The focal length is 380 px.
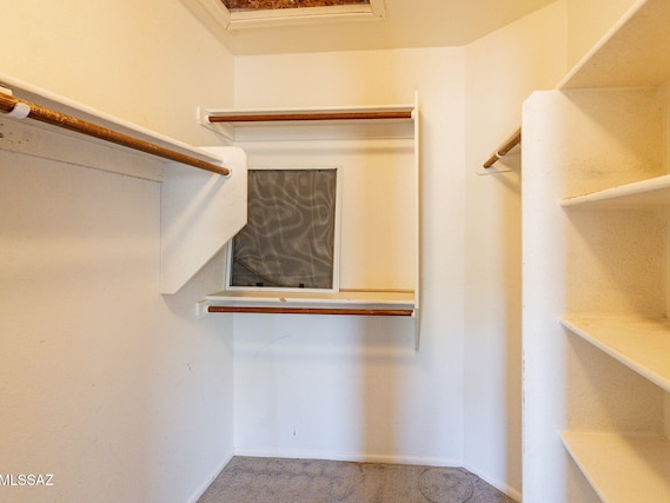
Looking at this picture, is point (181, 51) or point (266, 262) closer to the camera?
point (181, 51)

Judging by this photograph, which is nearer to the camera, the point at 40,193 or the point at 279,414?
the point at 40,193

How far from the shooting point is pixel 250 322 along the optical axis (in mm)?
2223

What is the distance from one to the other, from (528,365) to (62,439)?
1.40 metres

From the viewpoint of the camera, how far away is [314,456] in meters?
2.20

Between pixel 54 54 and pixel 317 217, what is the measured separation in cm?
133

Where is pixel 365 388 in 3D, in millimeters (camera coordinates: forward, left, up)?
(2168, -173, -777)

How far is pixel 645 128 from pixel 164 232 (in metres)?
1.66

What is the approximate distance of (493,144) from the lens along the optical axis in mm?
1961

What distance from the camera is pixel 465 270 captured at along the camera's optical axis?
6.82 ft

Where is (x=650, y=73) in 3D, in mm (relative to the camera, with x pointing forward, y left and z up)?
(1031, -840, 474)

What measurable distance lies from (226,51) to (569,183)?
185 cm

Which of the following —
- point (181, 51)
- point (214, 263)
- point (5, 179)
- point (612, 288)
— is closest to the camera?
point (5, 179)

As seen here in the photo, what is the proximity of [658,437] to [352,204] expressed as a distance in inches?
61.4

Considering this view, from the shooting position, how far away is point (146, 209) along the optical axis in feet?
4.69

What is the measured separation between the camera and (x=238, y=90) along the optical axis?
2.23 meters

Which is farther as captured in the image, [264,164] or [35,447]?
[264,164]

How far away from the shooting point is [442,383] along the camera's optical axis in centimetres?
211

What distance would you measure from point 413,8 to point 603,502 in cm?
191

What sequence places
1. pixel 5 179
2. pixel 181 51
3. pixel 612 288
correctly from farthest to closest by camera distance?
pixel 181 51
pixel 612 288
pixel 5 179

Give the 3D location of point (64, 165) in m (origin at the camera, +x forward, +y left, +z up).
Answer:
(1.06, 0.77, 0.24)

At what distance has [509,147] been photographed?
1456mm

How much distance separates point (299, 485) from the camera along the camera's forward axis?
1962 millimetres
